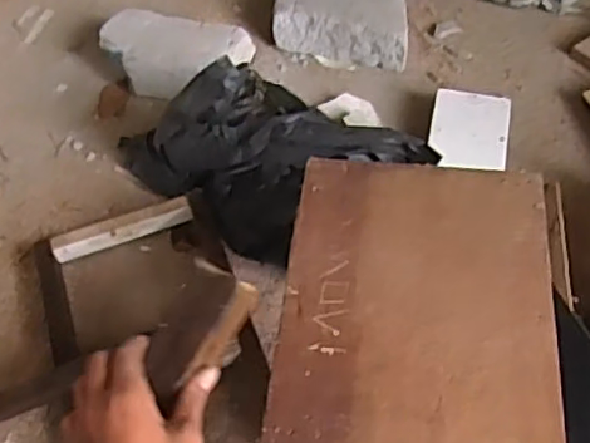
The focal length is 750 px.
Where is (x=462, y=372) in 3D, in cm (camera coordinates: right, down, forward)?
(13.0, 11.7, 58.1)

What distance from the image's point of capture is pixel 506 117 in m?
1.012

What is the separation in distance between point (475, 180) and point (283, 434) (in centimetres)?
30.4

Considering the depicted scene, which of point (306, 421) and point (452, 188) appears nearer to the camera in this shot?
point (306, 421)

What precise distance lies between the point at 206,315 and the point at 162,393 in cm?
6.3

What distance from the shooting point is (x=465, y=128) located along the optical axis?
0.994 meters

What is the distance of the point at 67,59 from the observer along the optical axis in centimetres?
113.9

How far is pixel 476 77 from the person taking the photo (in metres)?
1.107

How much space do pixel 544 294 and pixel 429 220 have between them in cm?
11.8

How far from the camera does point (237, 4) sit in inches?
48.89

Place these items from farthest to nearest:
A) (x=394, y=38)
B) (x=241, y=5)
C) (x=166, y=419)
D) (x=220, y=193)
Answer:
(x=241, y=5)
(x=394, y=38)
(x=220, y=193)
(x=166, y=419)

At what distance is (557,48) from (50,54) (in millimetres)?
784

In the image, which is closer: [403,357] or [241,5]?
[403,357]

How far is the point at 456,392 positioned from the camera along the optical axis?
570mm

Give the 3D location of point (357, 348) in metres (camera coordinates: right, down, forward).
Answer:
(0.050, 0.102, 0.599)

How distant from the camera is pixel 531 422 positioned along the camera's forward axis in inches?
21.74

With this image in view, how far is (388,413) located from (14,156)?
692 millimetres

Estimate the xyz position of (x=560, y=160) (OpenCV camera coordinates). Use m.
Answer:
(0.356, -0.082, 0.994)

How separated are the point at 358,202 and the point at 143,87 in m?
0.500

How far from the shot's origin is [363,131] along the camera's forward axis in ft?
3.131

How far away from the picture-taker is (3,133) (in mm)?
1052

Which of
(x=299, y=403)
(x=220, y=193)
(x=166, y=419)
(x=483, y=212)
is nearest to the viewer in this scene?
(x=166, y=419)
